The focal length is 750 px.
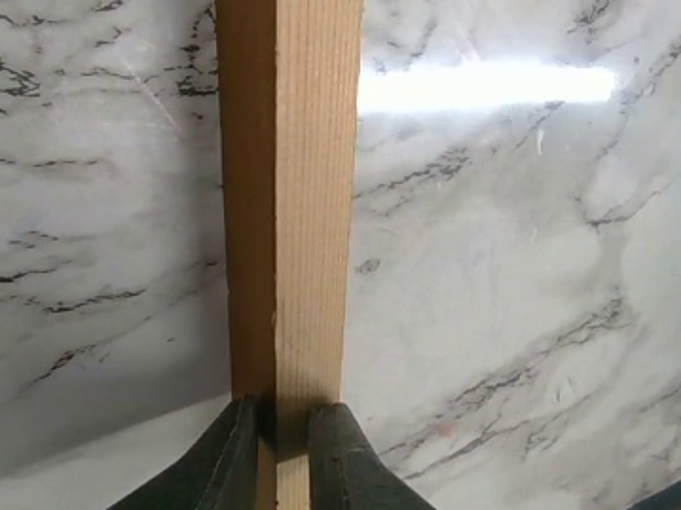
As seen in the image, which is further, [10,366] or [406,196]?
[406,196]

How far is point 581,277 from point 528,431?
55 mm

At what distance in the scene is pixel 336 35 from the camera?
4.52 inches

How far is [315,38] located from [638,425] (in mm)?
223

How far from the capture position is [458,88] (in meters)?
0.16

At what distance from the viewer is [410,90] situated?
0.490ft

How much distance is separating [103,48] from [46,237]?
0.104 feet

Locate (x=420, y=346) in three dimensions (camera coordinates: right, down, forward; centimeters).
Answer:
(2.0, 2.3, 18.6)

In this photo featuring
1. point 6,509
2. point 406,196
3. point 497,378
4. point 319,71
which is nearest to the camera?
point 319,71

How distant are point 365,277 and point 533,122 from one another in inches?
2.06

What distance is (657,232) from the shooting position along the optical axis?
0.22 metres

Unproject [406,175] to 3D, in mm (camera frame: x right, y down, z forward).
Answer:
(14, -16, 159)

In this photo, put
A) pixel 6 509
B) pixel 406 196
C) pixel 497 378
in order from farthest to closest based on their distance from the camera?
1. pixel 497 378
2. pixel 406 196
3. pixel 6 509

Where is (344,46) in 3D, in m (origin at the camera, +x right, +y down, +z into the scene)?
(0.001, -0.031, 0.116)

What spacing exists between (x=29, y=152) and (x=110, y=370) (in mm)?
45

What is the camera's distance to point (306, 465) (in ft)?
0.50

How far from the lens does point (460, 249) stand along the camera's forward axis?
178mm

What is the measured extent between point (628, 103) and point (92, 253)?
0.13m

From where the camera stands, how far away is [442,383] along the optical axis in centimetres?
19.8

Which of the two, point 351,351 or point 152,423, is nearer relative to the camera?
point 152,423

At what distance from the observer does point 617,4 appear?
0.559 feet

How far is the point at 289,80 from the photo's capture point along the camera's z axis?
11.4 cm

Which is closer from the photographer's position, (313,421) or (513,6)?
(313,421)
